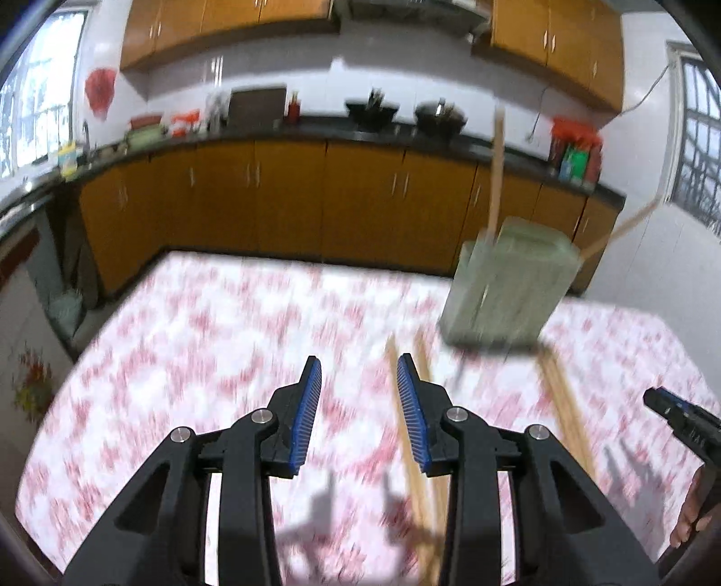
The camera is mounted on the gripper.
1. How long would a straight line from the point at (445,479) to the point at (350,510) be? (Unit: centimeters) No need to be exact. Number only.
8
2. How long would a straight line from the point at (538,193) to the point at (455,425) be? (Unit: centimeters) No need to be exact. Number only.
163
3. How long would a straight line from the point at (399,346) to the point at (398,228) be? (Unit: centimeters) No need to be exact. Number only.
122
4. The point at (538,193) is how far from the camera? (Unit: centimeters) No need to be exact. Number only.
124
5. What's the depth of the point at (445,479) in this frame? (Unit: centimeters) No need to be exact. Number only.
18
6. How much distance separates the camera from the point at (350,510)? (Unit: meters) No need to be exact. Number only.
0.16
